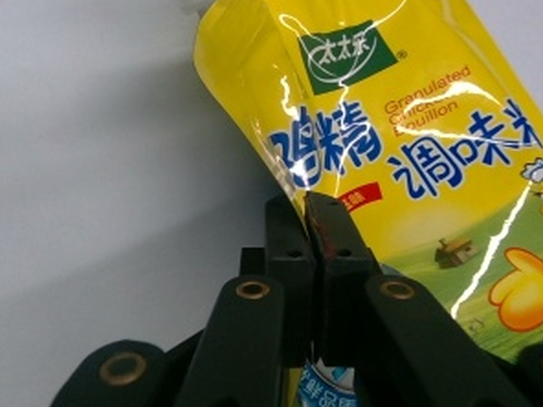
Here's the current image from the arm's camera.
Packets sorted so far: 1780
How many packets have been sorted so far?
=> 1780 packets
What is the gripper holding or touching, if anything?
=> The gripper is holding the edge of a yellow pouch of granulated chicken bouillon.
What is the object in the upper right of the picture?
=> A chicken bouillon pouch
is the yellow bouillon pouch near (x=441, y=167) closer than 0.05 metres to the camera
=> no
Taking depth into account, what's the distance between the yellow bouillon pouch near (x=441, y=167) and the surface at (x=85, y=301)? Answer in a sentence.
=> Measured point to point, the yellow bouillon pouch near (x=441, y=167) and the surface at (x=85, y=301) are 0.099 metres apart.
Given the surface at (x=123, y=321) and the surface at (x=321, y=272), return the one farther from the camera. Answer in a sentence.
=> Comparing the surface at (x=123, y=321) with the surface at (x=321, y=272), the object at greater depth is the surface at (x=123, y=321).
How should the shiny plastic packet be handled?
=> Grip gently to avoid tearing it
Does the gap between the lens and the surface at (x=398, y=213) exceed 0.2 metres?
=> no
